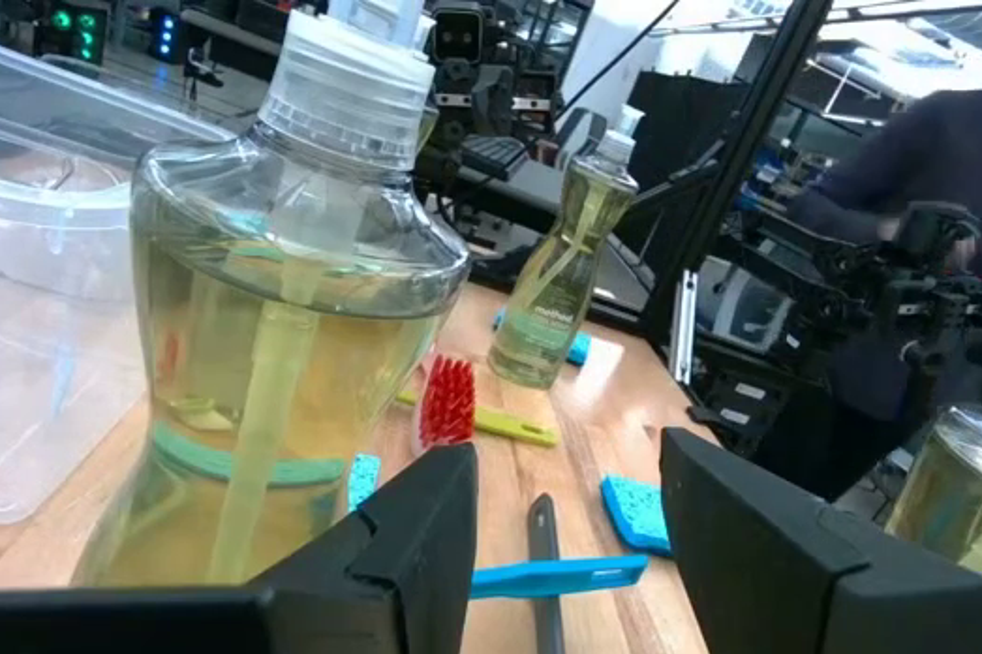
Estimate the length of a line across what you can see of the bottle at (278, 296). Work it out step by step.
True span ≈ 5.1 cm
Opposite edges: (136, 275), (439, 320)
Span in pixels = √((439 − 136)² + (320 − 275)²) = 306 px
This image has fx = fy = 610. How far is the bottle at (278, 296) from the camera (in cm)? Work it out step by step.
Depth = focal length × true span / span in pixels = 610 × 5.1 / 306 = 10.2 cm
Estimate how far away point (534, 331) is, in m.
0.534
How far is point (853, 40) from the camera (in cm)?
450.6
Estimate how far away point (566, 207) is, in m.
0.524
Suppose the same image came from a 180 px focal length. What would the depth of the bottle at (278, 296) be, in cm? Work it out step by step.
Depth = focal length × true span / span in pixels = 180 × 5.1 / 306 = 3.0 cm
